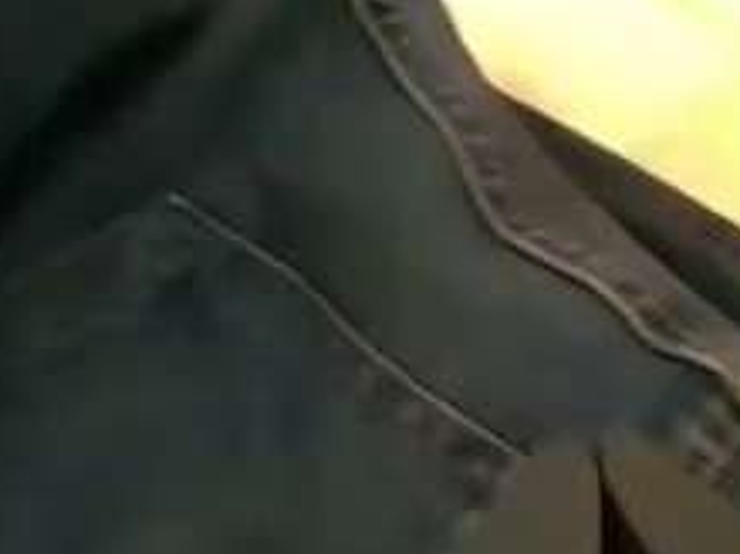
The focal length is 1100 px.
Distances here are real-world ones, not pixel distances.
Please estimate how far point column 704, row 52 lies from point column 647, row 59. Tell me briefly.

About 17 millimetres apart.

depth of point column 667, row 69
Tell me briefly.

The depth is 293 millimetres.

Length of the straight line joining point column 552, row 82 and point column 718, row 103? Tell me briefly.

Roughly 51 millimetres.

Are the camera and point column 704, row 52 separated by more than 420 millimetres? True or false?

False.

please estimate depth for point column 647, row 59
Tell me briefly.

Roughly 298 millimetres.

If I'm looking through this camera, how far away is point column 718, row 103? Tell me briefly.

Point column 718, row 103 sits about 282 millimetres away.

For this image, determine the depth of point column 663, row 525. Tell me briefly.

It's 80 millimetres away.

